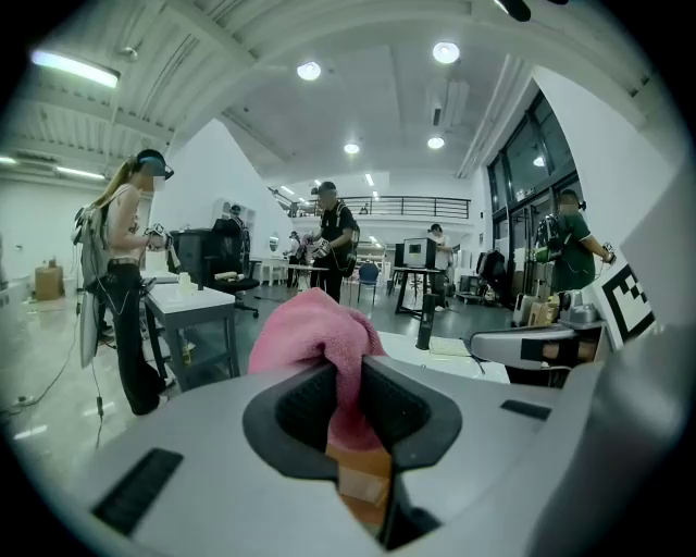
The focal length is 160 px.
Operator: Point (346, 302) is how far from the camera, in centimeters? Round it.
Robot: Around 310 centimeters
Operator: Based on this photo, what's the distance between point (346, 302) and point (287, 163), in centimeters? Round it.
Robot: Around 683 centimeters
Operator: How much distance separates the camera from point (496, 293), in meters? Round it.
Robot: Around 3.49 meters
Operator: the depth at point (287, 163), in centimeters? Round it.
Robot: Around 624 centimeters
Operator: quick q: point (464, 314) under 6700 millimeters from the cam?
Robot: Yes
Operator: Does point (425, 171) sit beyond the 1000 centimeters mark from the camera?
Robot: No
